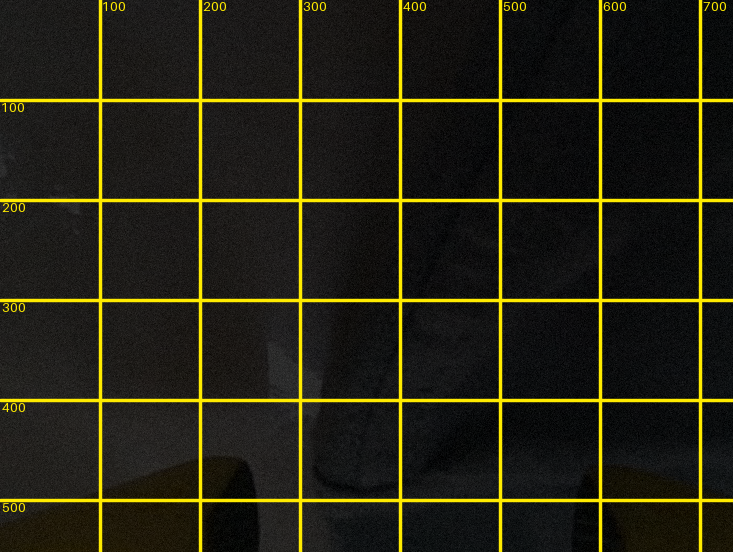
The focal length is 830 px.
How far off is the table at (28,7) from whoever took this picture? 8.2 cm
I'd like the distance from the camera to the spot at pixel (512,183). 8.8 cm
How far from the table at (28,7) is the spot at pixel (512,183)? 5.3 cm
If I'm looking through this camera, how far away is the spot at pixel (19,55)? 8.4 cm
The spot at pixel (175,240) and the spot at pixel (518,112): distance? 4.1 cm
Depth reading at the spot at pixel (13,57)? 8.4 cm
